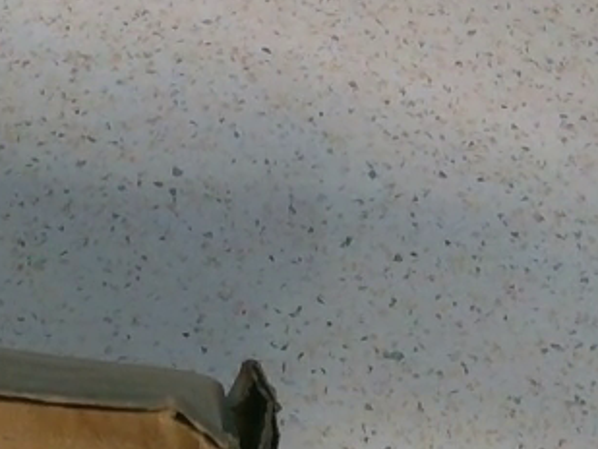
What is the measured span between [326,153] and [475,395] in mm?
109

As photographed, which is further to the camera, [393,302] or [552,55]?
[552,55]

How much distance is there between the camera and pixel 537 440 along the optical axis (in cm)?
27.7

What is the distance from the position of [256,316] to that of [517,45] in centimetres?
17.0

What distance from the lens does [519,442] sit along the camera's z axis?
0.276 meters

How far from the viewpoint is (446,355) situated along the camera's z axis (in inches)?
11.21

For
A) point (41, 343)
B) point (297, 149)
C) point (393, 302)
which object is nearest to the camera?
point (41, 343)

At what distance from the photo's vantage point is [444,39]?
1.123 feet

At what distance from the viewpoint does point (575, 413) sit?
0.283 m

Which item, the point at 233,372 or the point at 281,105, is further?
the point at 281,105

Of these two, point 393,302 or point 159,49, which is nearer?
point 393,302

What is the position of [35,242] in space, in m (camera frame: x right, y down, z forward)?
(-0.100, 0.007, 0.279)

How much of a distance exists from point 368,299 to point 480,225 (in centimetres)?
5.6

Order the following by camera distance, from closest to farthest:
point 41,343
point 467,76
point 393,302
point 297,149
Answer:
point 41,343
point 393,302
point 297,149
point 467,76

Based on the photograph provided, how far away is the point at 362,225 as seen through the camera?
301 millimetres

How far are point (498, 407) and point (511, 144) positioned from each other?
0.110 meters

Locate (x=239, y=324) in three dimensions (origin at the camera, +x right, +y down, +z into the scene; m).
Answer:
(-0.022, 0.037, 0.278)

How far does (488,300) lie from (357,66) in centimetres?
11.2

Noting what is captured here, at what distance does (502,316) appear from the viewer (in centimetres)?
29.4

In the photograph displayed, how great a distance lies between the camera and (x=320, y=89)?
0.323 m

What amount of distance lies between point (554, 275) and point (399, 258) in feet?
0.197

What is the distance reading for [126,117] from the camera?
30.6 cm

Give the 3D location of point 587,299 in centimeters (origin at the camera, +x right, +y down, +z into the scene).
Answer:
(10.9, 2.9, 30.2)
